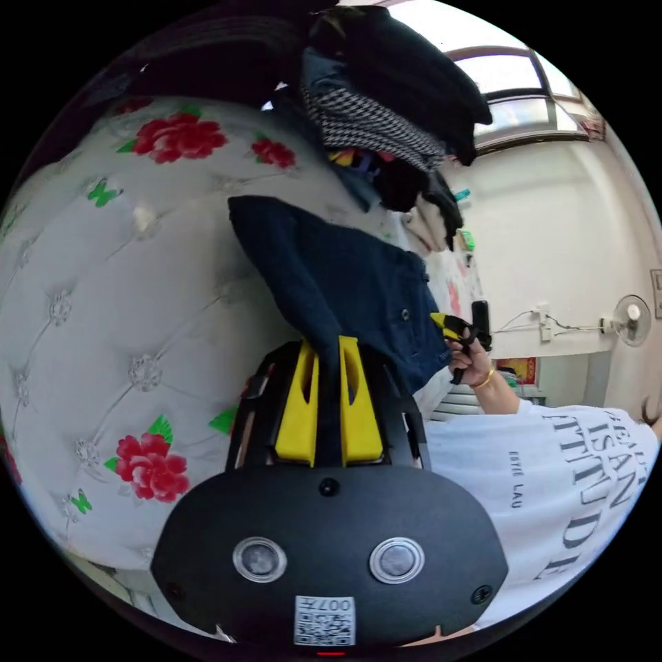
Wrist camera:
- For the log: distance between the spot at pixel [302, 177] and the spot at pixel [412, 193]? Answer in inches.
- 14.3 inches
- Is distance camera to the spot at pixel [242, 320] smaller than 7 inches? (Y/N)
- N
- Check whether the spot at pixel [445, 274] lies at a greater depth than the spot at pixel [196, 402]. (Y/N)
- Y
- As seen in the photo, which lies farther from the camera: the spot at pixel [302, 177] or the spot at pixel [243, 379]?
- the spot at pixel [302, 177]
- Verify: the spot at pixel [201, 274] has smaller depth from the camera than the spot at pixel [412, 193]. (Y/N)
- Y
